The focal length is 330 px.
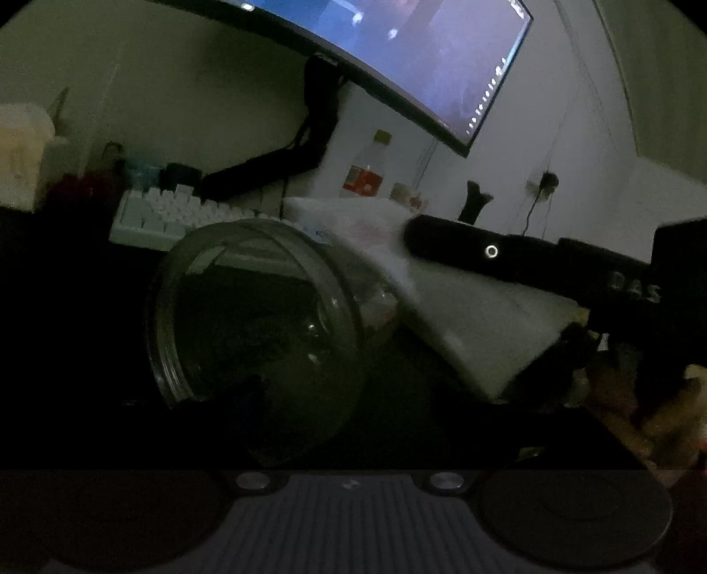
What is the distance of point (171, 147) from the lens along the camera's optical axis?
1.529 ft

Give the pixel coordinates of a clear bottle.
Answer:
(367,172)

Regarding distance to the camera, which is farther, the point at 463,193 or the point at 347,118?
the point at 463,193

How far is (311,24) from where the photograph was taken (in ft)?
0.881

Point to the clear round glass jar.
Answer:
(256, 327)

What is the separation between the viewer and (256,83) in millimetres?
479

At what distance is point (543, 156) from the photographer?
96.1cm

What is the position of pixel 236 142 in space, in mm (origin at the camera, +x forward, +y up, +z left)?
(521, 291, 202)

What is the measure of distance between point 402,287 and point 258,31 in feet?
1.093

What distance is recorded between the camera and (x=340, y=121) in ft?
1.977

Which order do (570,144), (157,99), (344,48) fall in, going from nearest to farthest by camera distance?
(344,48), (157,99), (570,144)

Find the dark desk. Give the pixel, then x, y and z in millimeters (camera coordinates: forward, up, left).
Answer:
(66,274), at (170, 20, 200)

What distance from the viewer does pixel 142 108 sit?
1.317ft

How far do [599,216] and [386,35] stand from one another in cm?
174.0

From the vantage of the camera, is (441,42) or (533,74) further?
(533,74)

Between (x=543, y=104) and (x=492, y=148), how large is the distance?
0.332 m

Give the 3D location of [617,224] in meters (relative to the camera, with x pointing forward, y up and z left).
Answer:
(1.625, 0.530, -1.825)

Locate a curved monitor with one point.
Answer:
(398, 58)

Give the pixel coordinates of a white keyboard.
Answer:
[177,212]

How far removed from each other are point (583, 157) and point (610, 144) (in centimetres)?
36.7

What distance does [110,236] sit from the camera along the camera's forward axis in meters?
0.238

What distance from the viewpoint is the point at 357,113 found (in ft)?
2.001
